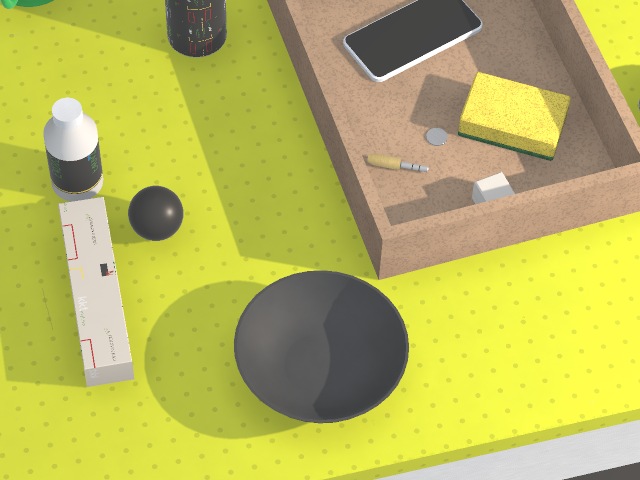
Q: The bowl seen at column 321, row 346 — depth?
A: 184 cm
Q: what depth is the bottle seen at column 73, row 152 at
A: 186 cm
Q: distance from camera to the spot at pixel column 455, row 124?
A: 200 cm
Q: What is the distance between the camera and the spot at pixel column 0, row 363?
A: 183 cm
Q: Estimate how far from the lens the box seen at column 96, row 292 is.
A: 183 cm
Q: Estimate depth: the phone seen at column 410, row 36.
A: 205 cm
